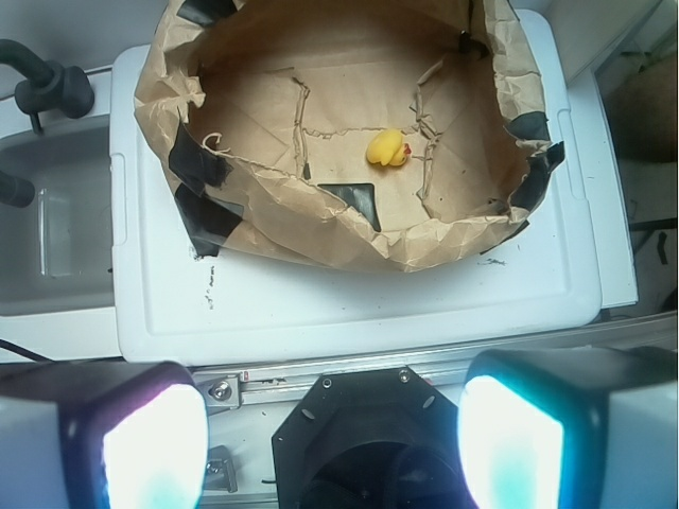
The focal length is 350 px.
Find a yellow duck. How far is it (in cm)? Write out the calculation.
Location: (387, 148)
Endpoints: (375, 137), (402, 164)
Span in pixels = sqrt((402 - 375)**2 + (164 - 137)**2) = 38 px
Physical span ~ 3.1 cm
Distance from the camera = focal length * physical span / span in pixels = 350 * 3.1 / 38 = 28.6 cm
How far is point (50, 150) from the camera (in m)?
0.310
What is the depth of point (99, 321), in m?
0.294
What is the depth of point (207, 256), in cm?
29.1
